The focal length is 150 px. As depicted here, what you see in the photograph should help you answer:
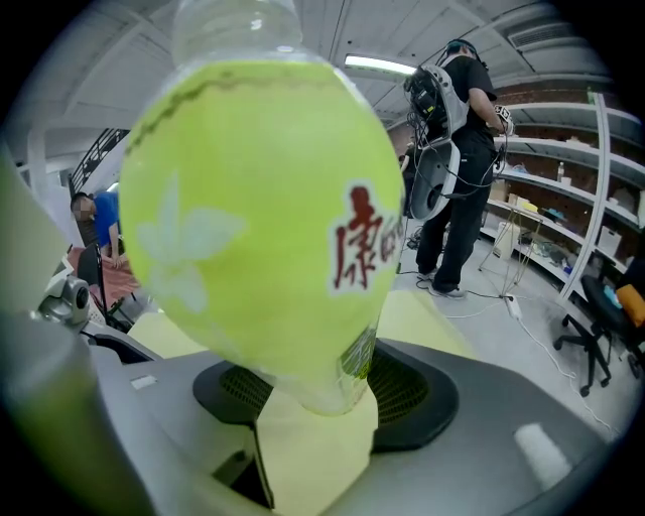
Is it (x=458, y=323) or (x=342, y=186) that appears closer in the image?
(x=342, y=186)

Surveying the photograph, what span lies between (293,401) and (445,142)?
110.9 centimetres

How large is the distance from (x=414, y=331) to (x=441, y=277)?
0.784 meters

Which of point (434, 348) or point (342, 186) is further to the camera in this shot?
point (434, 348)

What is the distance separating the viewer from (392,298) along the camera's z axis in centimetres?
39.3

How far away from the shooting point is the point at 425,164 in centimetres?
70.5

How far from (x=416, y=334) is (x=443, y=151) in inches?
33.98

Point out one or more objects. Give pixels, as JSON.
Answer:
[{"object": "bottle", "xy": [263, 222]}]

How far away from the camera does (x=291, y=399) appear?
209 mm

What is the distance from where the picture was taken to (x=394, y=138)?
149.92 inches

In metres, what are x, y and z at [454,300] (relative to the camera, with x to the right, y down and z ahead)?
(0.899, 0.258, 0.843)

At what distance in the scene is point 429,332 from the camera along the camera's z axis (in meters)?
0.286

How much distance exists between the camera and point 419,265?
106.2 centimetres

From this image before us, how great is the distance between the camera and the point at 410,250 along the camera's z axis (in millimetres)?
1518

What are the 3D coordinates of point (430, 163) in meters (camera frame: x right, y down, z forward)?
(0.624, -0.577, 0.682)

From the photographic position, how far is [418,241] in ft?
5.042

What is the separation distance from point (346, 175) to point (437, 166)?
40.47 inches

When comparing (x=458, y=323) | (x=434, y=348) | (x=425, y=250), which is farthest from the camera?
(x=425, y=250)
